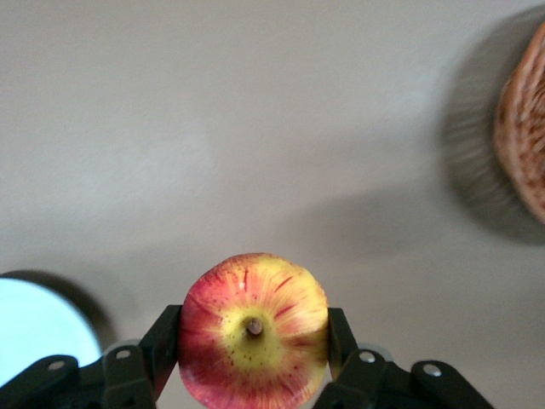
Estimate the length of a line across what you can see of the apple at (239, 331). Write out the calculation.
Actual span ≈ 6.1 cm
Edges: (179, 331), (327, 331)
Span in pixels = 327 − 179 = 148 px
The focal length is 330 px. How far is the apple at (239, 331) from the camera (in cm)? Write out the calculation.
Depth = focal length × actual span ÷ span in pixels = 330 × 6.1 ÷ 148 = 13.6 cm
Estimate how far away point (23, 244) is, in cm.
36.2
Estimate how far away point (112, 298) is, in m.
0.372
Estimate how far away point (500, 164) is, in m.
0.348
